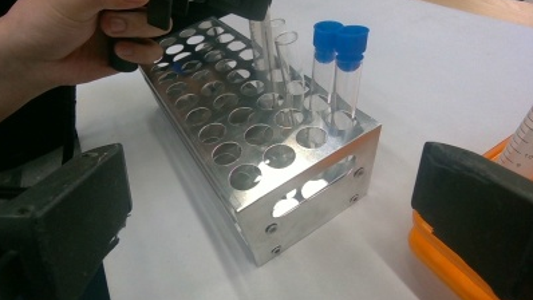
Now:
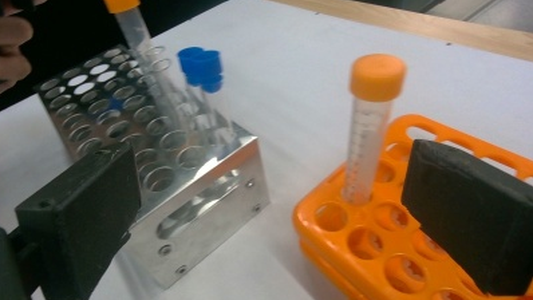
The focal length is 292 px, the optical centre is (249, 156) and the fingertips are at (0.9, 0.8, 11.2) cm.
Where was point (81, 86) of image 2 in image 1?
[179, 55]
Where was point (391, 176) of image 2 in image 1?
out of view
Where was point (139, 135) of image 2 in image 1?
[250, 109]
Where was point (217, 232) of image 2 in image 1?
[316, 217]
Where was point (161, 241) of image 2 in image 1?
[271, 219]
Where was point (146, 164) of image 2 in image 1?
[261, 139]
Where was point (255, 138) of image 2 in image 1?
[379, 125]
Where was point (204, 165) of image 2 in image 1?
[325, 146]
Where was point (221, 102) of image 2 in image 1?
[357, 82]
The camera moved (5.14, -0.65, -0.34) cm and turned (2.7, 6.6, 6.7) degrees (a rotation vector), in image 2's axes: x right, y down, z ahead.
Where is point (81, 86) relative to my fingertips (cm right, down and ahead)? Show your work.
Same point in image 1: (179, 55)
Lens distortion: small
With the camera's turn undone = (179, 55) rotated by (-2.7, -6.6, -6.7) degrees = (133, 78)
Parallax in x = 133 - 81 = 52 px
Pixels from centre = 133 - 249 = -116 px
Depth = (focal length * move right - pixels from centre * move ahead) / parallax = (292 * 5.14 - (-116) * (-0.34)) / 52 = (1500.88 - 39.44) / 52 = 1461.44 / 52 = 28.1 cm
Right of the camera ~ -16.4 cm
Down from the camera ~ -6.8 cm
From the fingertips = (right, down, depth) - fingertips = (-16.4, -6.8, 28.1) - (0.9, 0.8, 11.2) = (-17.3, -7.6, 16.9) cm
Between the fingers? no
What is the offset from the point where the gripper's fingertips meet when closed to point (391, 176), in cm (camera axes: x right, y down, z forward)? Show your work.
Same point in image 1: out of view, so can't triangulate
Depth ~ 17.8 cm
Right of the camera = (x - centre x) * depth / focal length = (391 - 249) * 17.8 / 292 = 8.7 cm
Down from the camera = (y - centre y) * depth / focal length = (176 - 156) * 17.8 / 292 = 1.2 cm
From the fingertips = (right, down, depth) - fingertips = (8.7, 1.2, 17.8) - (0.9, 0.8, 11.2) = (7.8, 0.4, 6.6) cm
Between the fingers? no
